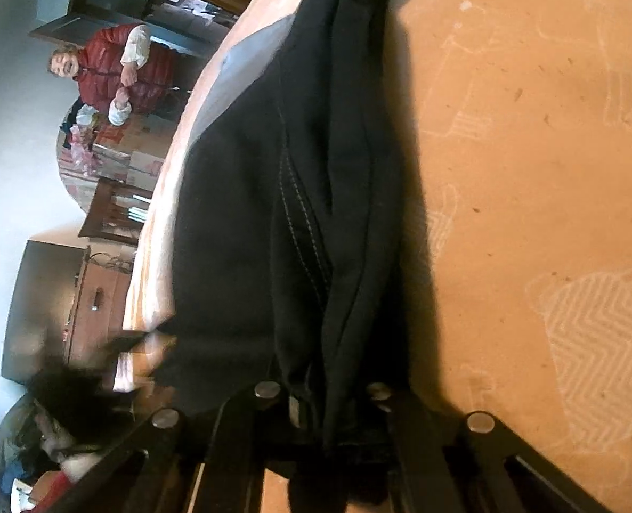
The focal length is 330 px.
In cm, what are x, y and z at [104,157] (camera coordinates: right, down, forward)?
(-134.1, -61.2, 170.2)

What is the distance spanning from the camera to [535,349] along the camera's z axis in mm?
64

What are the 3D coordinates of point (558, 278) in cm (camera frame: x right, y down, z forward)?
(5.7, 0.6, 6.2)

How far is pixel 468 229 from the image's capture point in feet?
0.29

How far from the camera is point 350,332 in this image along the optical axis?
94mm

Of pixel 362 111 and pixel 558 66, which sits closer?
pixel 558 66

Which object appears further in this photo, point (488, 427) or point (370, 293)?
point (370, 293)

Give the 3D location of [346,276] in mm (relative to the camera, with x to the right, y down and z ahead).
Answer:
(10, 6, 104)

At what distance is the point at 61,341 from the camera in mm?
1314

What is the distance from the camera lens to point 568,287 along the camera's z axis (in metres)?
0.06

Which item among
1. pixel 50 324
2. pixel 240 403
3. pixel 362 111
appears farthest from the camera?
pixel 50 324

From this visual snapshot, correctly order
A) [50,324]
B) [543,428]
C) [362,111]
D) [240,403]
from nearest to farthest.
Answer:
1. [543,428]
2. [240,403]
3. [362,111]
4. [50,324]

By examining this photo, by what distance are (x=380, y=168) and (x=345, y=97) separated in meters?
0.04

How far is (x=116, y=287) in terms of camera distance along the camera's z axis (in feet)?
4.90

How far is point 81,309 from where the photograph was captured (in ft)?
4.42

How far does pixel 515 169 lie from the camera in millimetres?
77

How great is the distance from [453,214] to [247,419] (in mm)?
82

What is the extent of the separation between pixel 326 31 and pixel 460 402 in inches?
6.84

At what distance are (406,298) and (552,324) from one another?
4.8cm

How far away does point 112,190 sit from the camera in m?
1.82

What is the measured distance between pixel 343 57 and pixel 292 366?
0.13m

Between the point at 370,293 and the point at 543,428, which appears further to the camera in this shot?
the point at 370,293

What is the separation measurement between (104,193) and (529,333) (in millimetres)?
2296
